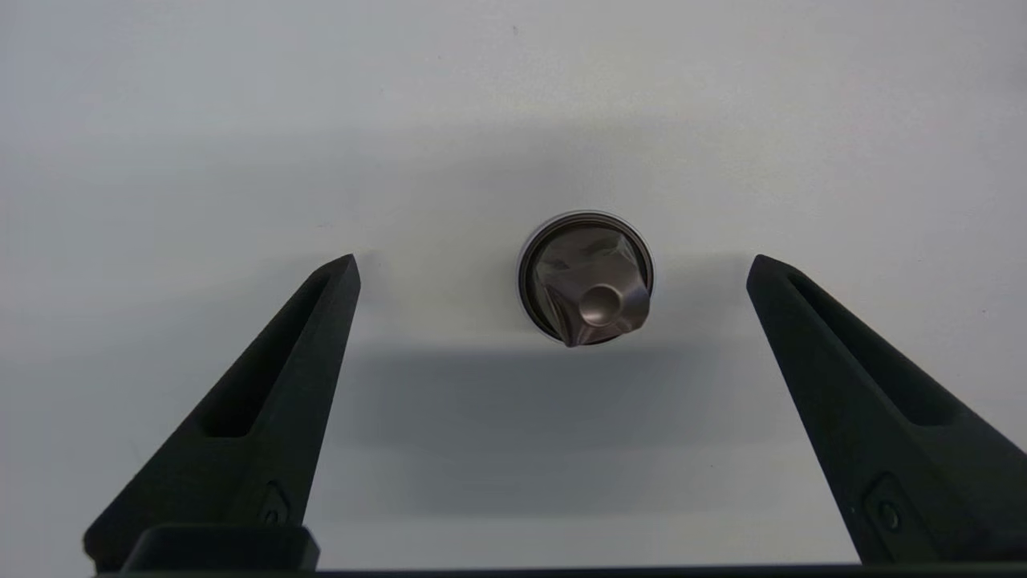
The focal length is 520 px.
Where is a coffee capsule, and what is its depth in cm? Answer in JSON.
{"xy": [586, 280], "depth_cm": 10.9}
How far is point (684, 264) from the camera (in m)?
0.137
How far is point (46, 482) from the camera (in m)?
0.147
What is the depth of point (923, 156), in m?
0.132
